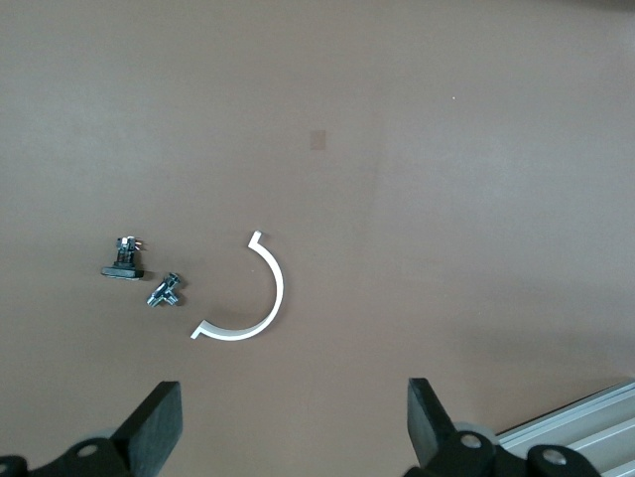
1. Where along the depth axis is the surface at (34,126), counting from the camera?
57.8 cm
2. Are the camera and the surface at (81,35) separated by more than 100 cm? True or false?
false
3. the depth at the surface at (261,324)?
60.5 cm
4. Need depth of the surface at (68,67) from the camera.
56.8 cm
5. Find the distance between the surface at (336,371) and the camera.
62.4 cm
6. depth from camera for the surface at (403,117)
57.9 cm
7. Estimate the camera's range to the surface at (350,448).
63.9 cm
